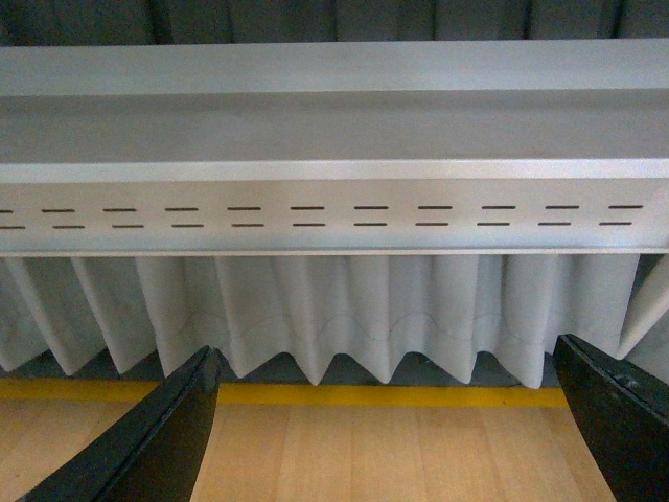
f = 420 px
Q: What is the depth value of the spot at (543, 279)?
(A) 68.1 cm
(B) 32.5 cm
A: A
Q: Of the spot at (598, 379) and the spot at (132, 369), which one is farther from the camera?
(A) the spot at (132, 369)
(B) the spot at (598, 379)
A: A
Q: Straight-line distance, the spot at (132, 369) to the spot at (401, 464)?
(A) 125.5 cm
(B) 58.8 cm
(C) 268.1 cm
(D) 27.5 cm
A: B
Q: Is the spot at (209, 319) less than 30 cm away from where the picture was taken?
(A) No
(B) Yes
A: A
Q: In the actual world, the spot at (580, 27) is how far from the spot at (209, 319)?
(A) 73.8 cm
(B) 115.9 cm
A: A
